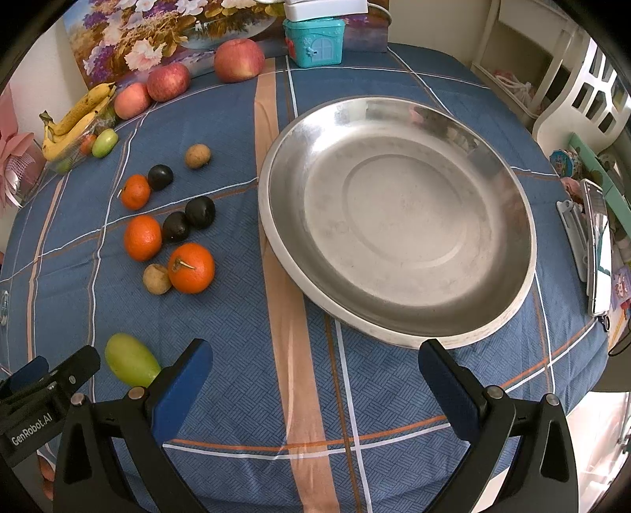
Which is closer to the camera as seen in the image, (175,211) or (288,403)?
(288,403)

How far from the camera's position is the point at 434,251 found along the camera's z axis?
172mm

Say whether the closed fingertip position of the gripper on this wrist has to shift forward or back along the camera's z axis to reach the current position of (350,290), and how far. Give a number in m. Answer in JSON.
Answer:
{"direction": "forward", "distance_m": 0.030}

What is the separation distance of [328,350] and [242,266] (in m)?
0.085

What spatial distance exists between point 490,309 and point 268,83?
34.8 cm

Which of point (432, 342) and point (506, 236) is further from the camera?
point (506, 236)

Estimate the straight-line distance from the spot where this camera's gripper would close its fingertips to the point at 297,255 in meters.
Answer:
0.051

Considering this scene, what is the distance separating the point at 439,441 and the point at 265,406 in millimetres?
127

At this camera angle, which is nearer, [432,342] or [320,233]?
[432,342]

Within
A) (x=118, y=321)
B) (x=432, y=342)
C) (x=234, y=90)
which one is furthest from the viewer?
(x=234, y=90)

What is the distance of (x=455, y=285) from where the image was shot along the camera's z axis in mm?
161

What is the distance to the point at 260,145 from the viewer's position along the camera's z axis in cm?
20.9

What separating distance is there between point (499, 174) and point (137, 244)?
32.9 centimetres

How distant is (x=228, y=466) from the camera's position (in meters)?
0.122

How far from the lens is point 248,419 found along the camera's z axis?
0.447ft

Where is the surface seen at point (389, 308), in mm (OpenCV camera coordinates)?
(50, 25, 154)

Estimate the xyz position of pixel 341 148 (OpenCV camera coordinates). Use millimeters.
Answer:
(25, -114, 204)

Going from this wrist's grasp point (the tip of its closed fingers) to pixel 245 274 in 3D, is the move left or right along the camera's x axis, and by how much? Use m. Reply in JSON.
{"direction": "left", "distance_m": 0.051}

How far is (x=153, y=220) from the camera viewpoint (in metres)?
0.167

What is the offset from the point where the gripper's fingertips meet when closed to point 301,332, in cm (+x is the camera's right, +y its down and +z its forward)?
(-1.0, 0.4, 2.7)

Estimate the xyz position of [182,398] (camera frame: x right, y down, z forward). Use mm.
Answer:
(-48, 47, 70)

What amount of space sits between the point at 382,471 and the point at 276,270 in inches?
6.50

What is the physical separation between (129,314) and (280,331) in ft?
0.454

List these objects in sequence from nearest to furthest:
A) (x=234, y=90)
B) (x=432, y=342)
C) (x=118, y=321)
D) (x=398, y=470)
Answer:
(x=432, y=342)
(x=398, y=470)
(x=118, y=321)
(x=234, y=90)

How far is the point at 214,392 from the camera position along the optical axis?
0.143 metres

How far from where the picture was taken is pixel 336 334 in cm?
15.5

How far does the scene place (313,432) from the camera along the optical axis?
0.133 m
